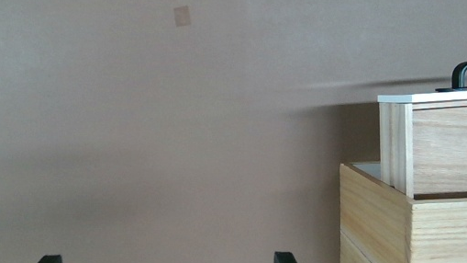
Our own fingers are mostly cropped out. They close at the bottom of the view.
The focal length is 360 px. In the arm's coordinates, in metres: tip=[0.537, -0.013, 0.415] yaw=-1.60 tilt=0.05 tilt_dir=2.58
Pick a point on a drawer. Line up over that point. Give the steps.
Drawer: at (438, 149)
Where the gripper would land: (193, 128)
Error right in the picture ≈ 0.297 m
Error up in the picture ≈ -0.007 m
Picture right, in the arm's axes = (cos(yaw), sin(yaw)) = (cos(-1.60), sin(-1.60)) = (-0.029, -1.000)
Picture up, in the arm's axes = (-sin(yaw), cos(yaw)) = (1.000, -0.029)
Move = error right * picture right + error up * picture up = 0.297 * (-0.029, -1.000) + (-0.007) * (1.000, -0.029) = (-0.016, -0.297) m
Target = tip + move = (0.537, -0.013) + (-0.016, -0.297) = (0.521, -0.310) m
Distance to move = sqrt((-0.016)^2 + (-0.297)^2) = 0.297 m
Lined up before moving (within 0.02 m)? 0.297 >= 0.02, so no
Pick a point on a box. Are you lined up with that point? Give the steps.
Box: at (410, 259)
Where the gripper would land: (193, 128)
Error right in the picture ≈ 0.242 m
Error up in the picture ≈ -0.119 m
Picture right, in the arm's axes = (cos(yaw), sin(yaw)) = (cos(-1.60), sin(-1.60)) = (-0.029, -1.000)
Picture up, in the arm's axes = (-sin(yaw), cos(yaw)) = (1.000, -0.029)
Move = error right * picture right + error up * picture up = 0.242 * (-0.029, -1.000) + (-0.119) * (1.000, -0.029) = (-0.126, -0.239) m
Target = tip + move = (0.537, -0.013) + (-0.126, -0.239) = (0.411, -0.252) m
Distance to move = sqrt((-0.126)^2 + (-0.239)^2) = 0.270 m
Lined up (within 0.02 m)? 0.270 >= 0.02, so no
